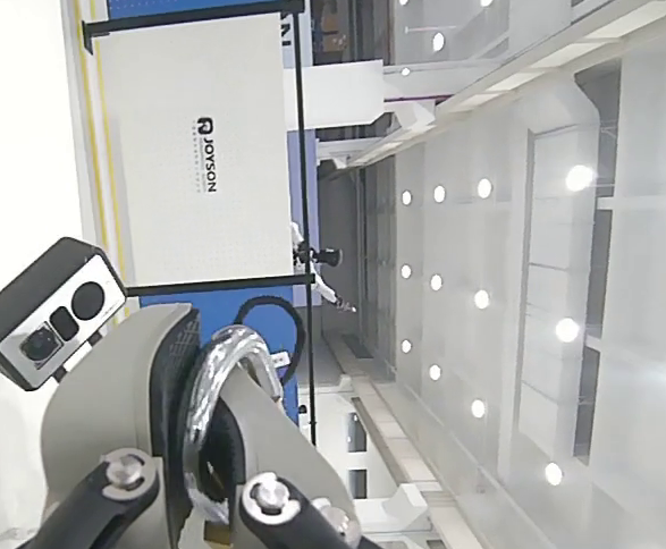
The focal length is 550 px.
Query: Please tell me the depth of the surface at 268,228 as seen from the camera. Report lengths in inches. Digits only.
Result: 127.1
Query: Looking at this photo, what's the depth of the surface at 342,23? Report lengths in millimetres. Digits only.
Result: 7439
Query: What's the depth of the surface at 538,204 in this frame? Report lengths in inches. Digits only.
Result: 240.4
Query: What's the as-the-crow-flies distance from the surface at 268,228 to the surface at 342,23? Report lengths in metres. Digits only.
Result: 5.099
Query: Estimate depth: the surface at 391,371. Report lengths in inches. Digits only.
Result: 297.5
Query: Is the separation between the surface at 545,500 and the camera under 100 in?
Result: No.
